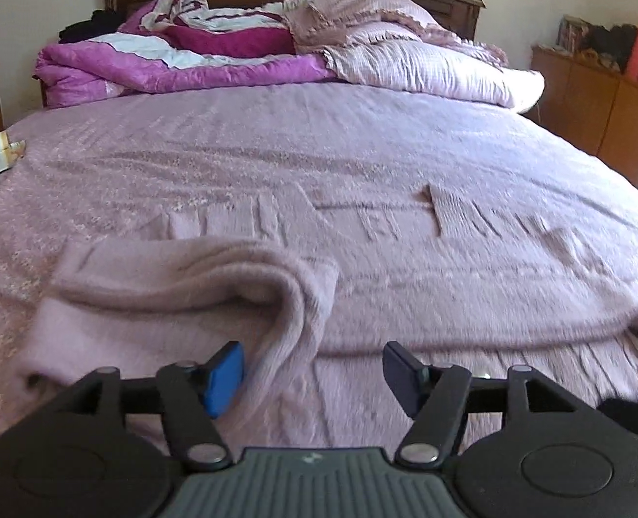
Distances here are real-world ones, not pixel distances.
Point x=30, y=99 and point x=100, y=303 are 243.5 cm apart.
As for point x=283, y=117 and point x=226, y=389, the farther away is point x=283, y=117.
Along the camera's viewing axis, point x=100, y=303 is 19.4 cm out.
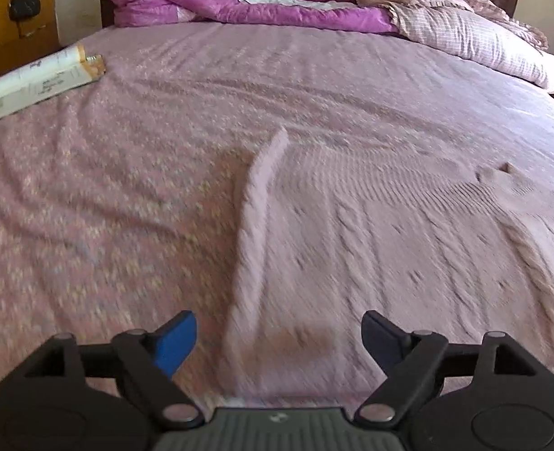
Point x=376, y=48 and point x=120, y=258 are 80.7 cm apart.
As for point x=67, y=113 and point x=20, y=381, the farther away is point x=67, y=113.
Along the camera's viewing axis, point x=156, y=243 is 23.1 cm out.
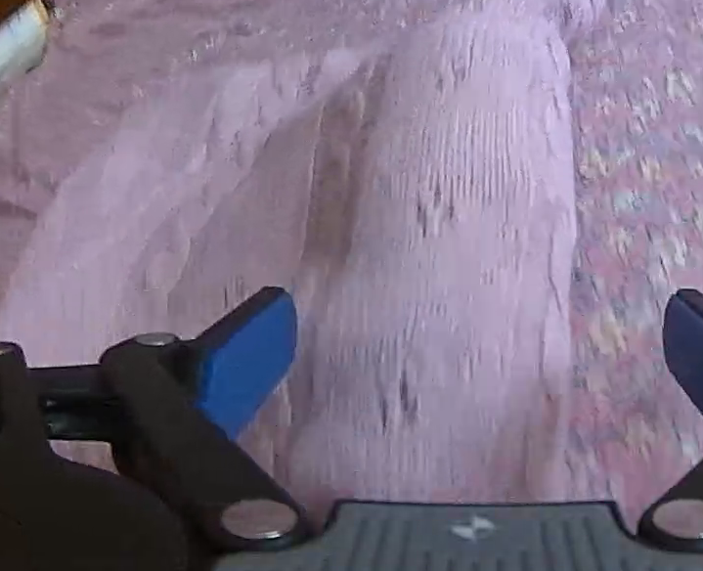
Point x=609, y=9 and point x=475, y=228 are 19.2 cm apart.
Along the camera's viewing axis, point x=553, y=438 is 19.1 cm out.
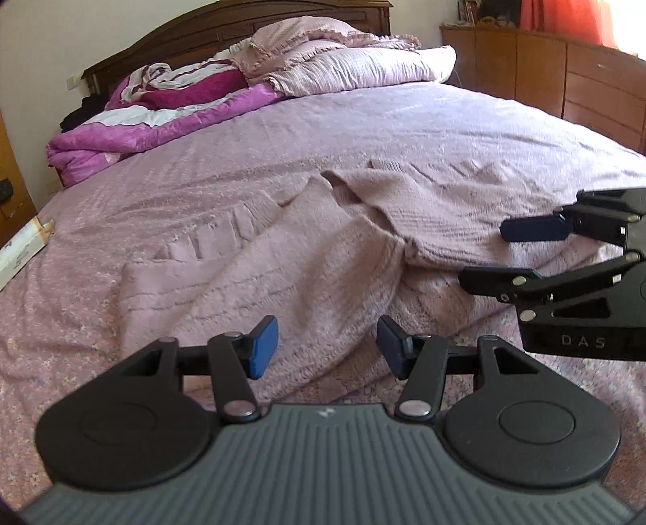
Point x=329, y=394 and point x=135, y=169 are 82.0 cm apart.
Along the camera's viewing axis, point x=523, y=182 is 30.5 cm out.
